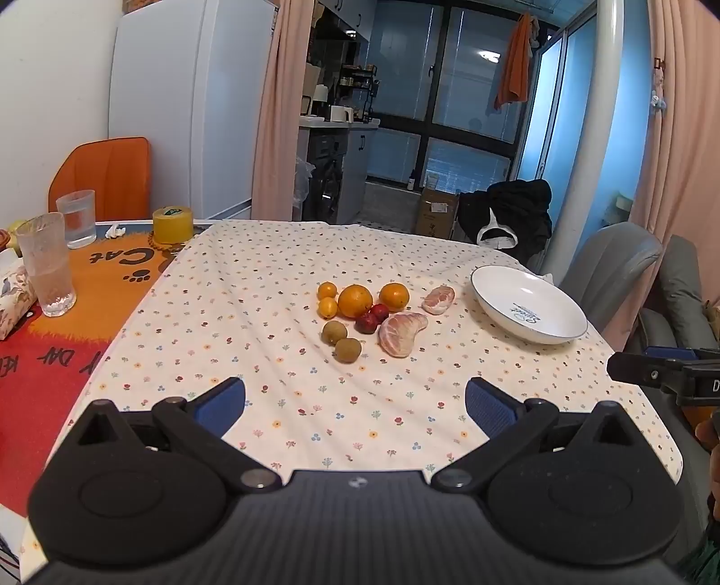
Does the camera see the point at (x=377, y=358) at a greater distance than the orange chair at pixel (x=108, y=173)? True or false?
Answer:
false
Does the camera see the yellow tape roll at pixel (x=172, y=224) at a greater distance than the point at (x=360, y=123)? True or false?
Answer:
false
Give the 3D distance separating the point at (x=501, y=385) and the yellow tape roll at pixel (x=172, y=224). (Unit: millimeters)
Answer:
576 mm
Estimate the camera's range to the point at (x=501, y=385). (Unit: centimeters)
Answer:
35.4 cm
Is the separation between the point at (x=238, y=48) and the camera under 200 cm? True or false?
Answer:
true
